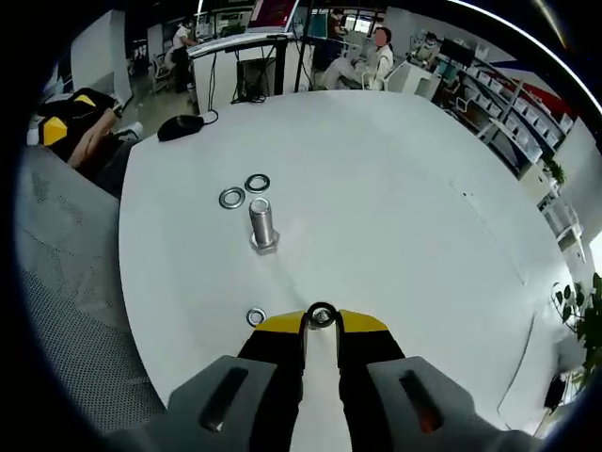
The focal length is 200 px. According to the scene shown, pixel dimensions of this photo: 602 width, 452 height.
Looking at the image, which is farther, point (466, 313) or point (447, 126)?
point (447, 126)

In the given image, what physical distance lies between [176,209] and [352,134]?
1.121 ft

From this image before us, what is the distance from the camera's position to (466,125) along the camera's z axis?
2.63 metres

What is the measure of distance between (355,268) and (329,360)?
0.326 feet

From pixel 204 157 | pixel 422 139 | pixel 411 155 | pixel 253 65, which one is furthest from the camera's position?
pixel 253 65

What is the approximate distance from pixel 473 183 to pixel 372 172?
0.31 meters

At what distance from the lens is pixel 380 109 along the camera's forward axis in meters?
0.49

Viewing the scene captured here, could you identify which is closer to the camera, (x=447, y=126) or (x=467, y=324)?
(x=467, y=324)

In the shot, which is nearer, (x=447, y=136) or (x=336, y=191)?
(x=336, y=191)

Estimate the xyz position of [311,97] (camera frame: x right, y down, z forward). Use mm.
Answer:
(-2, -349, 463)

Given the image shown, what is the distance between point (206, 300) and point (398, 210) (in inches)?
10.45

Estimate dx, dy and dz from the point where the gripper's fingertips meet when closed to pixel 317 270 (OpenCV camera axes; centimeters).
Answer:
(-0.6, -0.9, 7.3)

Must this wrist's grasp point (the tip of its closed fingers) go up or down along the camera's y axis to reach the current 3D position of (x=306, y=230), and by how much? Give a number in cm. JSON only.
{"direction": "up", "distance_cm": 5.0}

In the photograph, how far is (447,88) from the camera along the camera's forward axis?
2260mm

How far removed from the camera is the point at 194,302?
0.16m

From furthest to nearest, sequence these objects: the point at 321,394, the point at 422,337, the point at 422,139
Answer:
the point at 422,139
the point at 422,337
the point at 321,394

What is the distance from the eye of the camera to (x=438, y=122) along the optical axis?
21.93 inches

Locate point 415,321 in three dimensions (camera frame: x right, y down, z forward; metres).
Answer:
(0.113, 0.106, 0.179)

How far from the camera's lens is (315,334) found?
0.16 metres

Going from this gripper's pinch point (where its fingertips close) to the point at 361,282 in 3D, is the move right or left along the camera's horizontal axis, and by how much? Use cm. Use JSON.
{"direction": "right", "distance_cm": 4.0}

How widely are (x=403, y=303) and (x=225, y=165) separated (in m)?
0.30

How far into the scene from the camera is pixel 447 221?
0.887 feet

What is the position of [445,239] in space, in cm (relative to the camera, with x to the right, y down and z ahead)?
(19.8, 2.1, 24.9)

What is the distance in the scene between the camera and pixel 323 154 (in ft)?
1.02

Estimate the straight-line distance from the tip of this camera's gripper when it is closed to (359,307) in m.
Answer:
0.07

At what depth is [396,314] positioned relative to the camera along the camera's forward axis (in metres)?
0.18

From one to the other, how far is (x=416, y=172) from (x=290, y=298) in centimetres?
31.1
